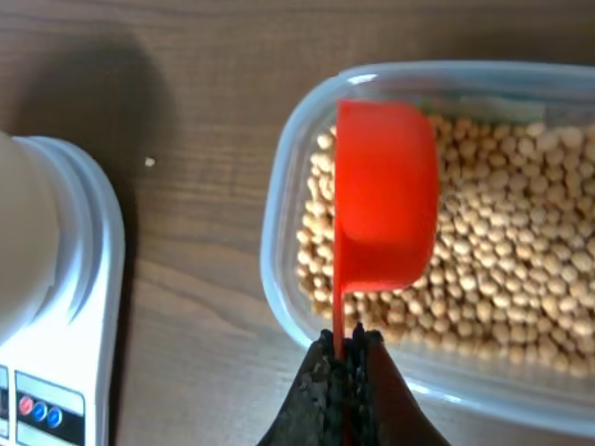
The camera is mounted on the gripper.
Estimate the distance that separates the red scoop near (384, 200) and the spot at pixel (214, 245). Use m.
0.183 meters
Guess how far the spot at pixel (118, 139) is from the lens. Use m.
0.303 meters
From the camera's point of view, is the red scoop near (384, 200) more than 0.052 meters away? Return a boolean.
true
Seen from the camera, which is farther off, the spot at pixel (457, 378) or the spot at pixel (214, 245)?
the spot at pixel (214, 245)
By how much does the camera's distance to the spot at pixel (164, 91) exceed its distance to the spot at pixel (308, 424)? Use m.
0.224 meters
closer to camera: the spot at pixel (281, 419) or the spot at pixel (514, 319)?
the spot at pixel (281, 419)
